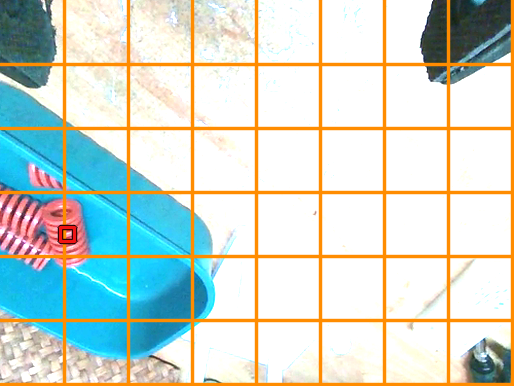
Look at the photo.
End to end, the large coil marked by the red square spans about 58 mm.
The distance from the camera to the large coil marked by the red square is 318 mm.
